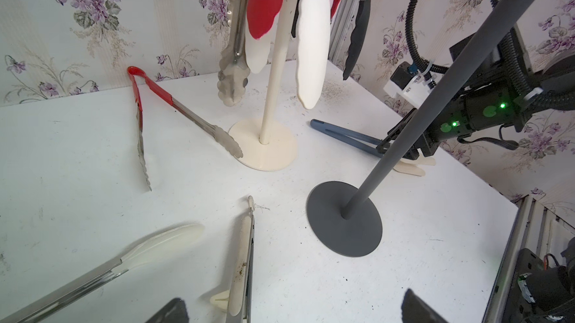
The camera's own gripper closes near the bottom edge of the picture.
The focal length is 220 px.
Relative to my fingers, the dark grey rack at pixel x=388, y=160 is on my right.
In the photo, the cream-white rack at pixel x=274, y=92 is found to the left of the gripper.
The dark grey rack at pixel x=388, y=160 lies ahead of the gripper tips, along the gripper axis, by 19.2 cm.
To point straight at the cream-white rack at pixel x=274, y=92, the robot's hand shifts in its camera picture up.
